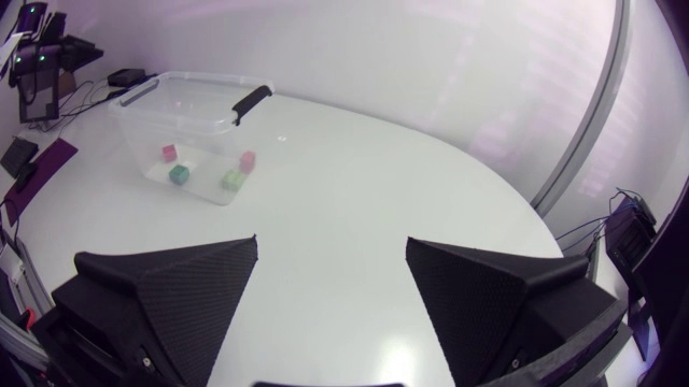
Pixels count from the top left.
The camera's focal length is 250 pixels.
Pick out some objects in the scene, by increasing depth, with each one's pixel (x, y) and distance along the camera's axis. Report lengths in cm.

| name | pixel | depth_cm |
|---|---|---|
| clear plastic storage bin | [192, 132] | 27.3 |
| red cube | [169, 153] | 33.9 |
| green cube | [179, 174] | 37.9 |
| green cube | [233, 181] | 41.5 |

